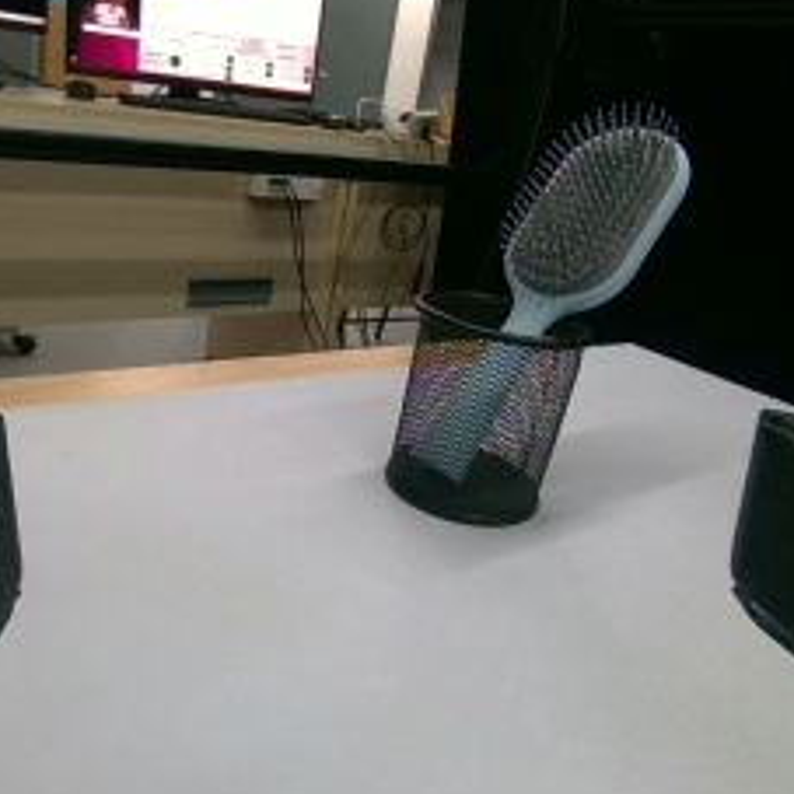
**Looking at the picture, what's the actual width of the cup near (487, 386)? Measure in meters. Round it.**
0.08 meters

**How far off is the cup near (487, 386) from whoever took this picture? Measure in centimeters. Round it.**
36 centimeters

